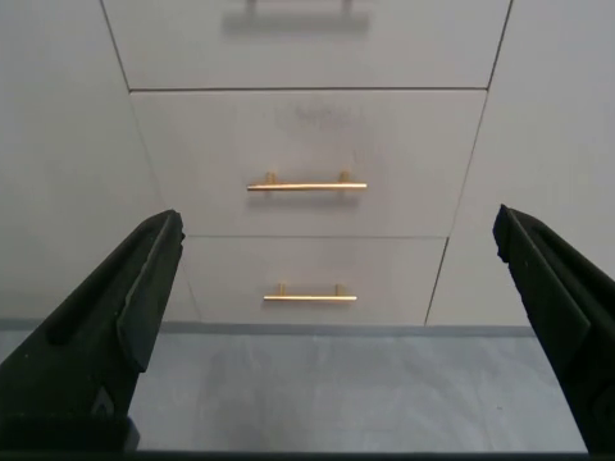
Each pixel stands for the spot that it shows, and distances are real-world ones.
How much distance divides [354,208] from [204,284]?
1.000 feet

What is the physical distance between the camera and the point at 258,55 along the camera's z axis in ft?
1.480

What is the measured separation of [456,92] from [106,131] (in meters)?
0.424

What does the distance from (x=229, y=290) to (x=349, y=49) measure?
18.03 inches

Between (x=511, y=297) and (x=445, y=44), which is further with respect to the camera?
(x=511, y=297)

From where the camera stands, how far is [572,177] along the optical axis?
1.832 feet

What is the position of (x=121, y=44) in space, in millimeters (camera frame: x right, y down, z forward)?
(-199, -199, 443)

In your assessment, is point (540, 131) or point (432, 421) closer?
point (540, 131)

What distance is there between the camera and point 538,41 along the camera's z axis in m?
0.433

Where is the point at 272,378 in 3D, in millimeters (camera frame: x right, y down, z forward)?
(-64, 271, 765)

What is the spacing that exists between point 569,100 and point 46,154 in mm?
650

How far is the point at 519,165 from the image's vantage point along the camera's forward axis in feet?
1.795

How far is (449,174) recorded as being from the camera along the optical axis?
1.832 feet

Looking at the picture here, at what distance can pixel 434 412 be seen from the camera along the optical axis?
715 millimetres

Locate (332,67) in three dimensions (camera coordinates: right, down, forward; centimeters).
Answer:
(2.8, -18.0, 45.9)

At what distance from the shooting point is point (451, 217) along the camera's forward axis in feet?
2.009

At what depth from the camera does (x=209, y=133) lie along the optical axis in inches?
20.43

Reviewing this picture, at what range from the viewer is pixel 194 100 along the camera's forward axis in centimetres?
48.9

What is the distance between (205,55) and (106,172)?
22.4 cm

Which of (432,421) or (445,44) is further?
(432,421)

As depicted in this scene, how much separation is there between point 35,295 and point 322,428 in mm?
568
